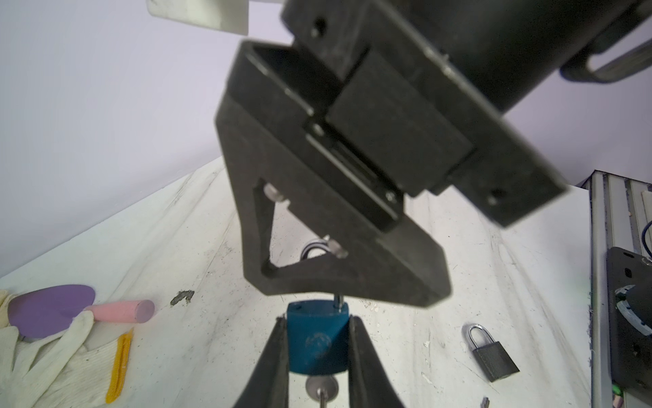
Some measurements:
(1) How far off is the surface at x=64, y=20 from whoever took this picture, in millimetres? Just the number.
Solution: 327
(2) How far off is the small blue padlock at x=316, y=344 from whoever took this picture, in millimetres? Just the number.
Solution: 78
(3) How far off is the surface at x=548, y=250 from whoever took this picture, in millimetres? Just the number.
Solution: 356
(4) How far off is the surface at x=566, y=300 from whoever took this picture, in millimetres? Just the number.
Solution: 304
(5) How far off is the surface at x=115, y=28 from whoever took this picture, in millimetres? Just the number.
Solution: 371
(6) How far off is the surface at x=448, y=152 from whoever took this picture, in millimetres? Just the number.
Solution: 45
(7) I need to know if the surface at x=143, y=103 is closer than 900 millimeters to the camera. Write 1 for yes and 0 for no.
Solution: 1
(8) What distance separates the surface at x=174, y=135 from the camera, in millimetres? Just the number.
Solution: 501
